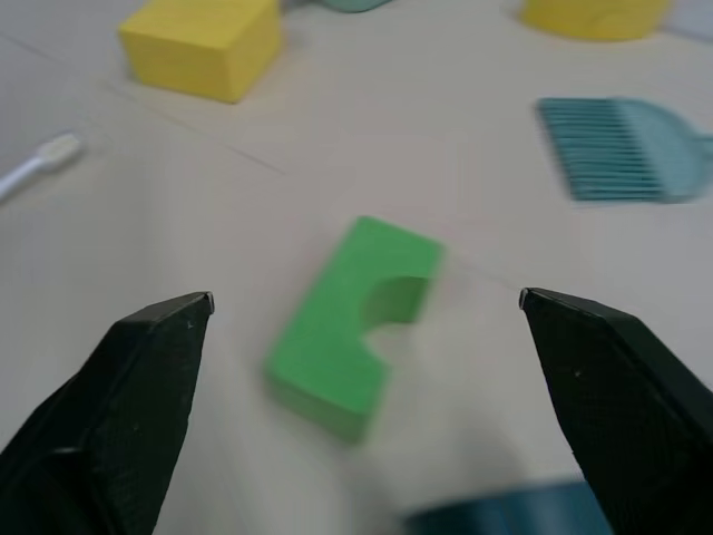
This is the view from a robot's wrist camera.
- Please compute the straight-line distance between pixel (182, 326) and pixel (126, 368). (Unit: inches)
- 0.8 in.
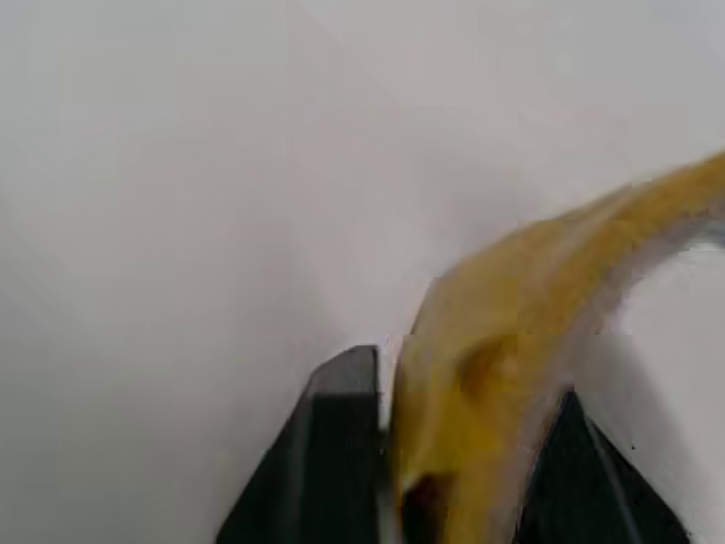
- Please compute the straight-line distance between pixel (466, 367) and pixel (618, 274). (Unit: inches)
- 0.6 in.
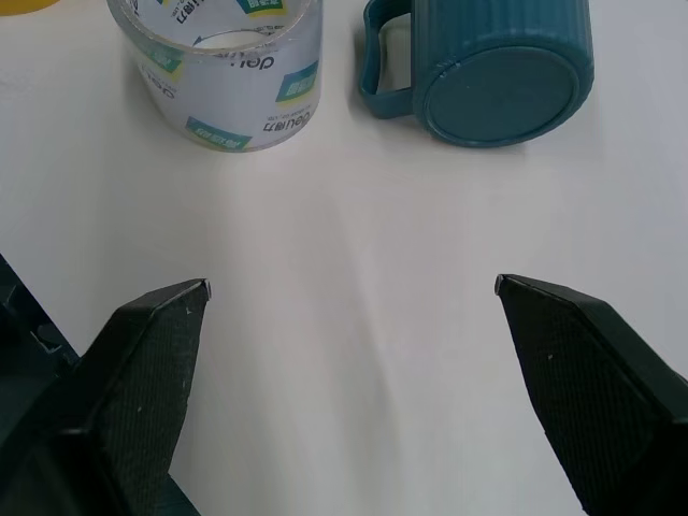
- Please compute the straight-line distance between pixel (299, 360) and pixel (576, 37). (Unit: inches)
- 6.4 in.
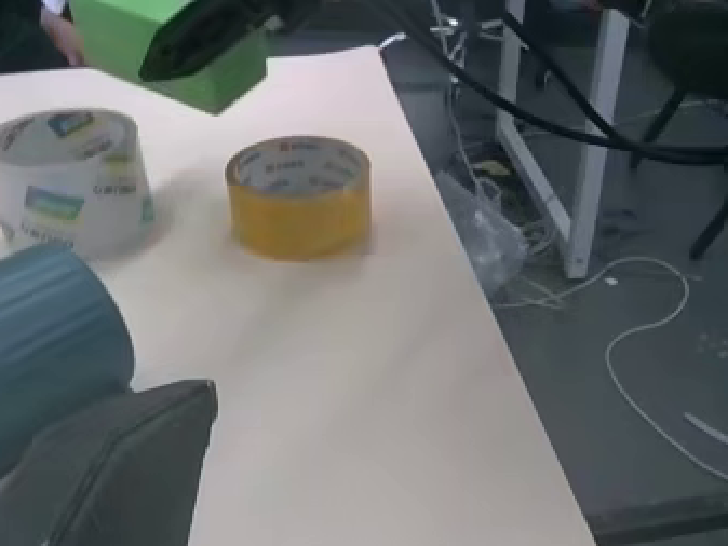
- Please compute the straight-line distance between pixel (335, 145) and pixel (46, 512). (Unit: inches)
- 19.6 in.
